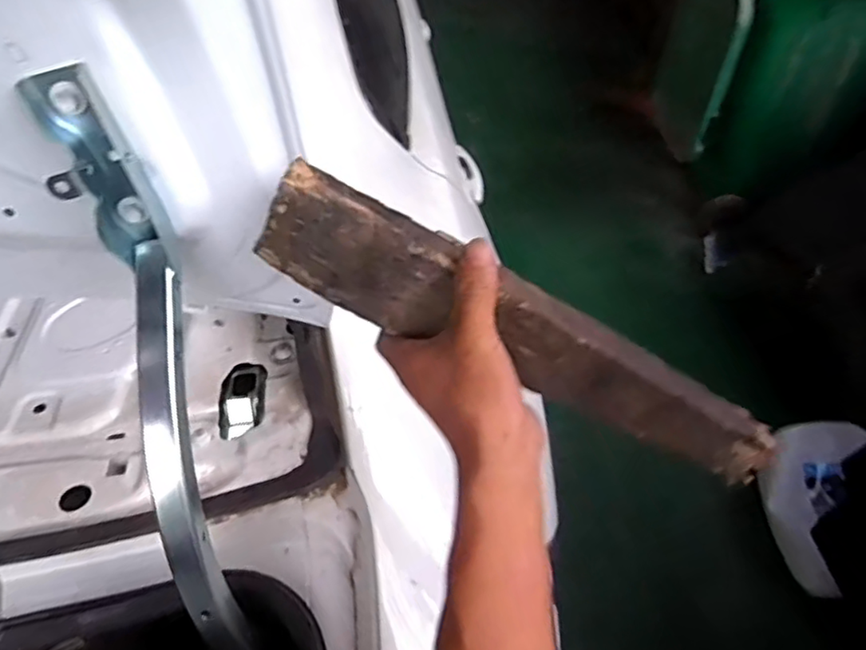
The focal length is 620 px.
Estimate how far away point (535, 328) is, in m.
0.39
